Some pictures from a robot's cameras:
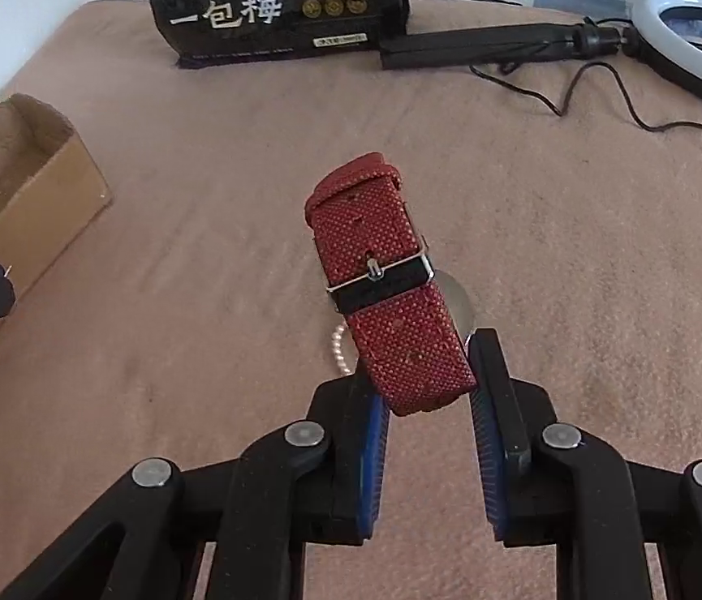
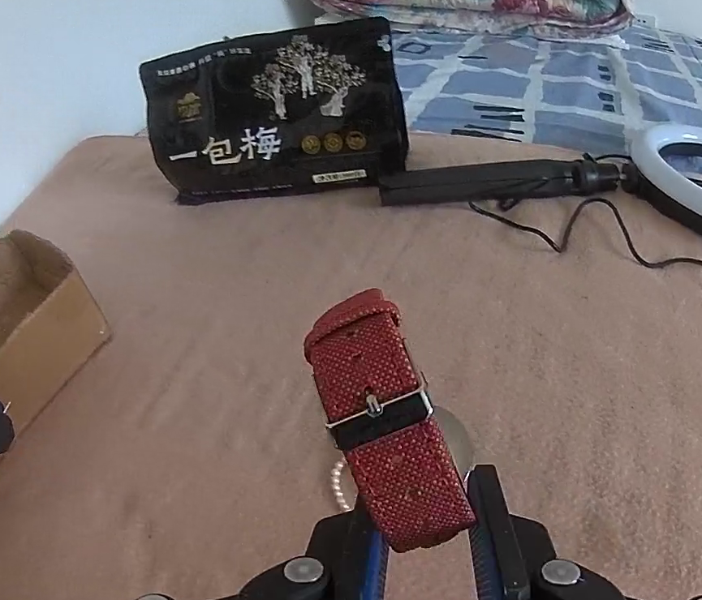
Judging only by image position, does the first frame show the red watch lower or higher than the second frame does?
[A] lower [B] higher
[B]

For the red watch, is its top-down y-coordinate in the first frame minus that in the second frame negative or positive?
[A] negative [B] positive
[A]

